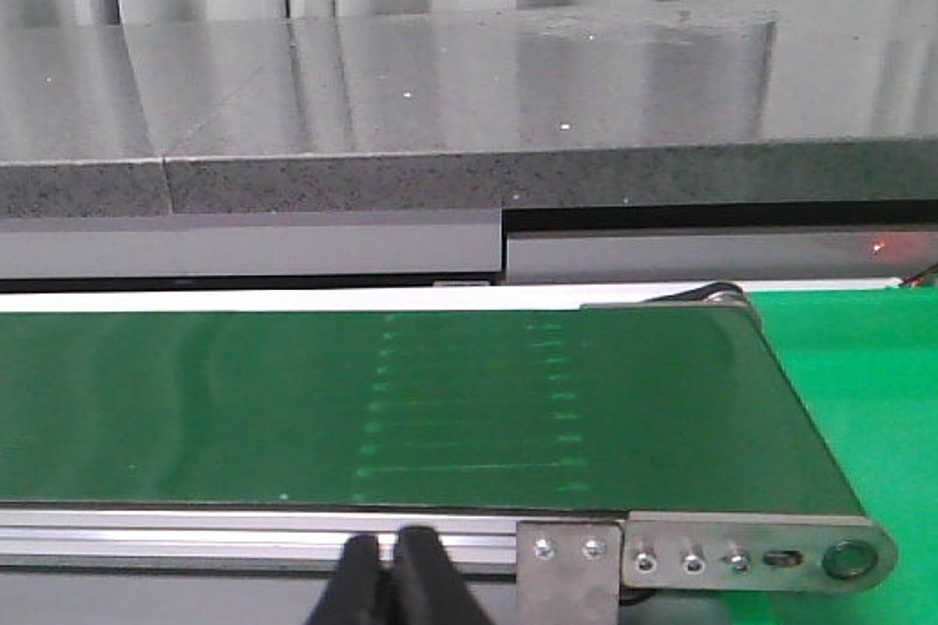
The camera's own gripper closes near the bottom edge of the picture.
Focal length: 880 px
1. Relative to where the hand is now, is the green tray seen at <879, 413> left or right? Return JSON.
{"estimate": "right"}
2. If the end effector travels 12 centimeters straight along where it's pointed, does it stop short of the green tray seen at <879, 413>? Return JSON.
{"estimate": true}
